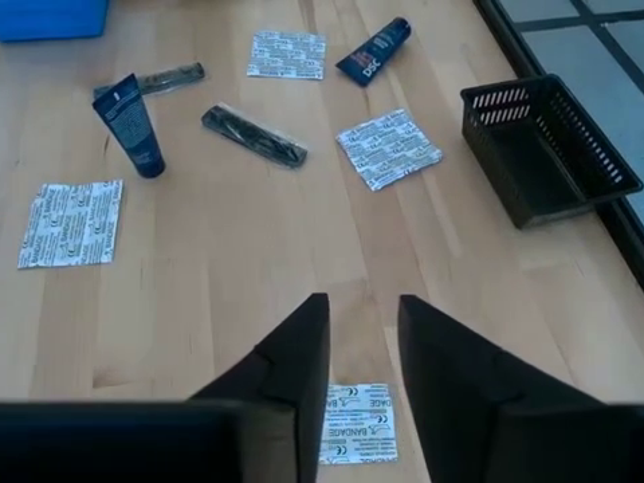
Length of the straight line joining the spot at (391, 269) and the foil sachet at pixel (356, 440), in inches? 5.8 inches
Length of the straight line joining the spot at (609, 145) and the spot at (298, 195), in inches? 11.8 inches
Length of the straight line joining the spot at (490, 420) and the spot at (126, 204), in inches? 16.8 inches
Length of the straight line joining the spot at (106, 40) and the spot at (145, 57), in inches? 2.4 inches
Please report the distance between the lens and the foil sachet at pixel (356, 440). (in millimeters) 324 millimeters
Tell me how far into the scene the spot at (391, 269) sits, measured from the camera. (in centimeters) 39.6 centimeters
